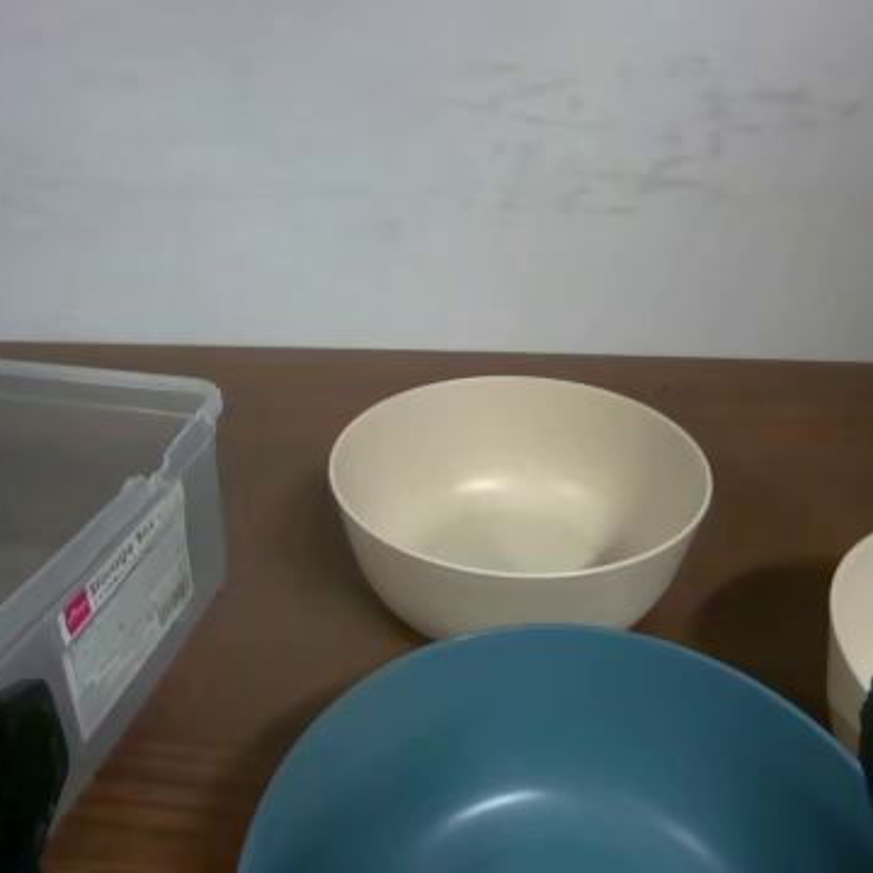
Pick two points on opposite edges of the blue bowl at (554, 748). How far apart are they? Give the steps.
Real size ~ 15.2 cm
Edges: (294, 749), (840, 749)
Apparent size = 840 - 294 = 546 px
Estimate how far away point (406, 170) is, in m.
0.574
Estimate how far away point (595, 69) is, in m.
0.535
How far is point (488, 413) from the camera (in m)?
0.429
